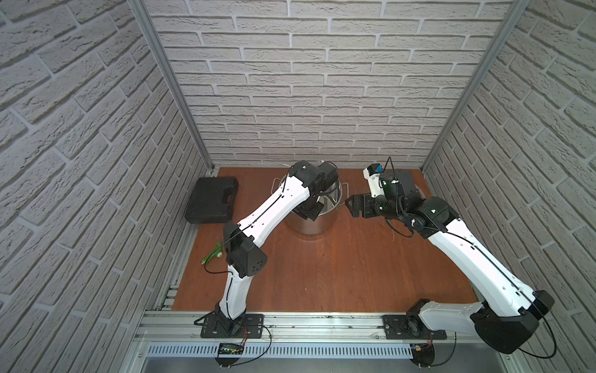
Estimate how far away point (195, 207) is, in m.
0.986
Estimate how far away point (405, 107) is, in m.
0.998
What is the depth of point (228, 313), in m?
0.623
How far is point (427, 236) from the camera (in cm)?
47.5
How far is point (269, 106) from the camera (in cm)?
99.7
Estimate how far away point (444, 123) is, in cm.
105.3
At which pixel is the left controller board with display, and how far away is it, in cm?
(223, 347), 73.5 cm
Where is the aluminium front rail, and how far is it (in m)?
(280, 327), 0.770 m
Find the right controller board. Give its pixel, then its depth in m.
(423, 354), 0.711 m
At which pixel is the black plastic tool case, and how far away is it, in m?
(212, 201), 1.012 m
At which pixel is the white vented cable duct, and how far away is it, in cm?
(152, 351), 71.1 cm
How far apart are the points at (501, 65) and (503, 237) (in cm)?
59.9
